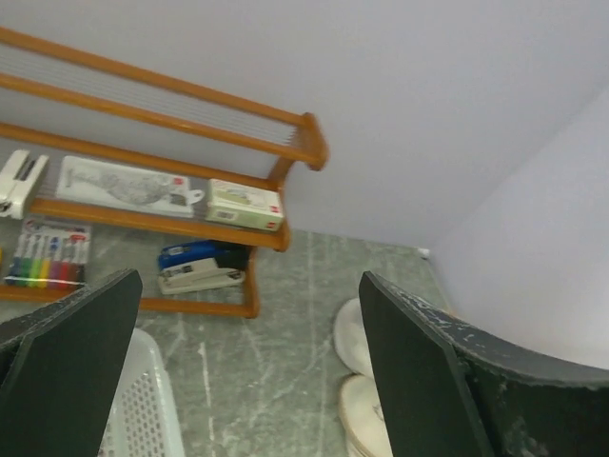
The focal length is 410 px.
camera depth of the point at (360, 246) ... 97.9 cm.
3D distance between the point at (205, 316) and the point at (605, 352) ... 69.6 cm.
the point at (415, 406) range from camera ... 9.8 cm.
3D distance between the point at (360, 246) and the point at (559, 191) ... 41.1 cm.
